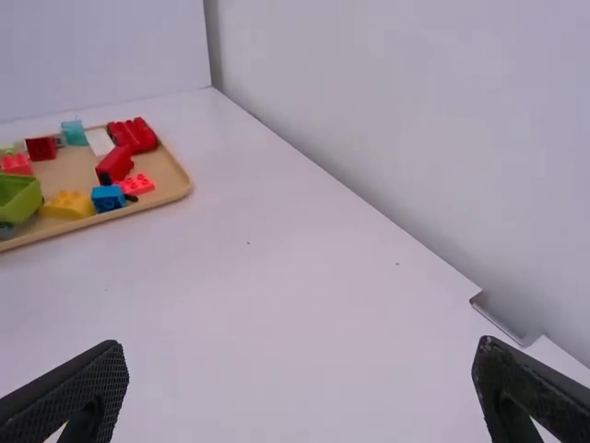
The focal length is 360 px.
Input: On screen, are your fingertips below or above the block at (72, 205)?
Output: Below.
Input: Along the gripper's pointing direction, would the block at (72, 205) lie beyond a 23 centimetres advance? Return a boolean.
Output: true
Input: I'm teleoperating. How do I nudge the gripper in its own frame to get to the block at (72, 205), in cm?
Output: 27.3 centimetres to the left, then 9.4 centimetres down, then 32.9 centimetres forward.
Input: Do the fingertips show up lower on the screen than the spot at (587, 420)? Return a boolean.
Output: False.
